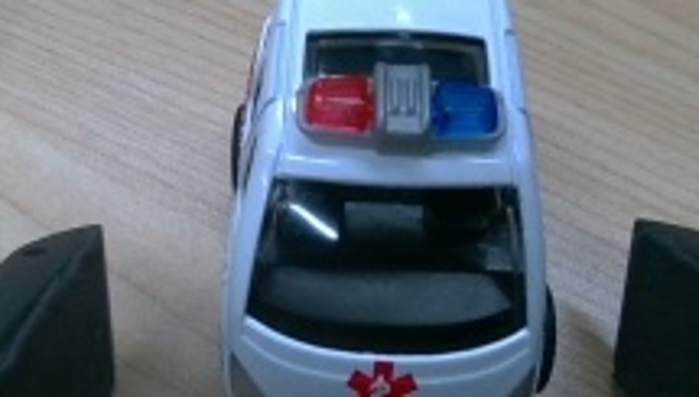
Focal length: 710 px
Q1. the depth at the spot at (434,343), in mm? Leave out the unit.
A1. 85

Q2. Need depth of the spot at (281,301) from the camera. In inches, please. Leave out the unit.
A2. 3.1

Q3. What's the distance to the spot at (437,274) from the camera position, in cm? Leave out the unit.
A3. 8.5

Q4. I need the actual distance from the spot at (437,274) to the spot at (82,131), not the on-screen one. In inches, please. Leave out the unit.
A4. 2.8

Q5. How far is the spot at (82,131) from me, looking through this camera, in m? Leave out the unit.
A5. 0.123

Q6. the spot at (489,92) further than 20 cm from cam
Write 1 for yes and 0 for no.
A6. 0

